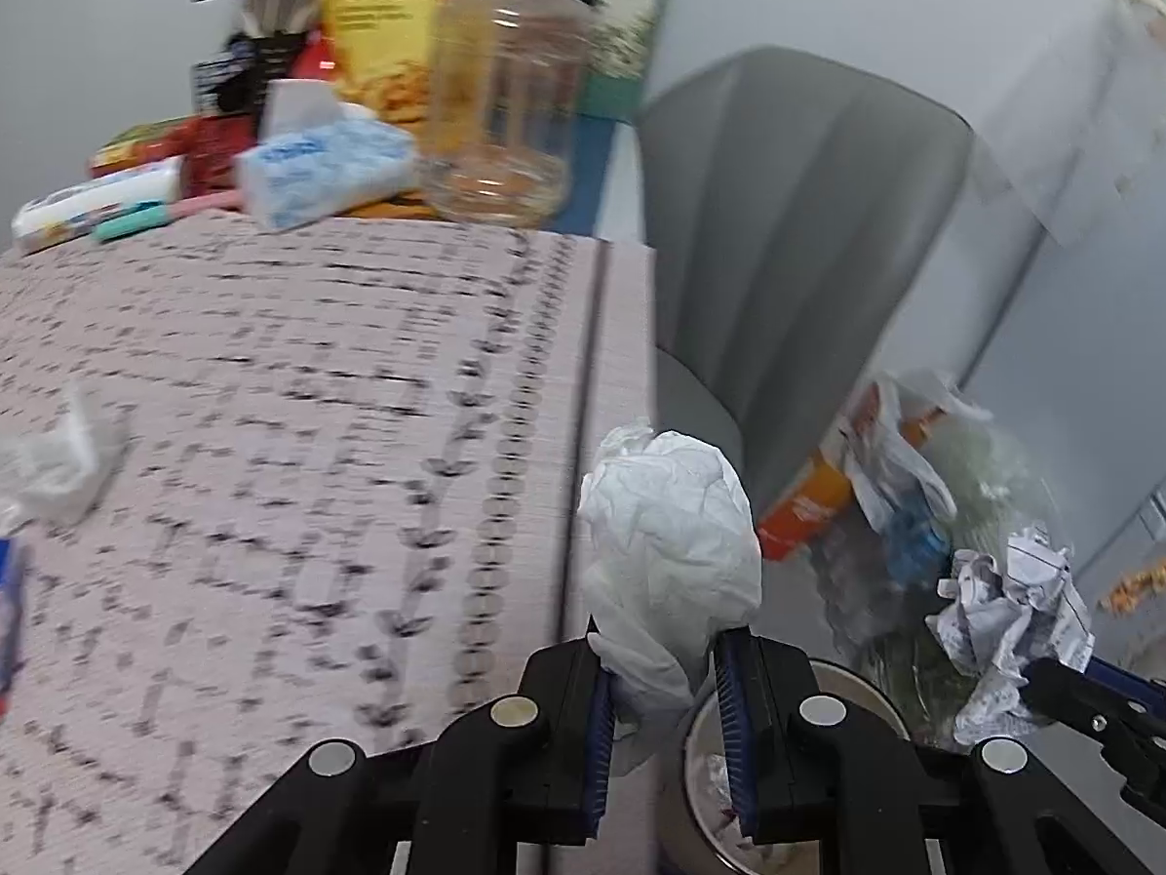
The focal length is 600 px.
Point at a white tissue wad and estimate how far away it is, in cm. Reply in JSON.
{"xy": [665, 507], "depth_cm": 10.1}
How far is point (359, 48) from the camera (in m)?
0.436
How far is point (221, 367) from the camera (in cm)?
26.1
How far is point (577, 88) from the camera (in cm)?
40.2
